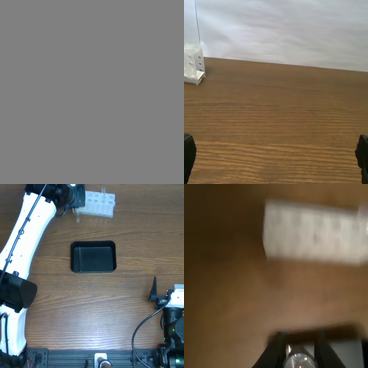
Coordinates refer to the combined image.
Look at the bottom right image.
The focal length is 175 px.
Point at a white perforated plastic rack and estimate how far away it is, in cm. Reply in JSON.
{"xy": [322, 238], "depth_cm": 24.7}
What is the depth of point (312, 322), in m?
0.324
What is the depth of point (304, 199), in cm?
33.8
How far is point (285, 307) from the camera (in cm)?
31.8
